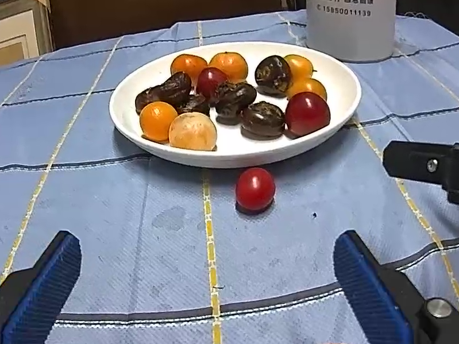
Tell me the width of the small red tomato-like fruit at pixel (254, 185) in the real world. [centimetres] Looks like 3 centimeters.
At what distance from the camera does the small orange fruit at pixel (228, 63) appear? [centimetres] 39 centimeters from the camera.
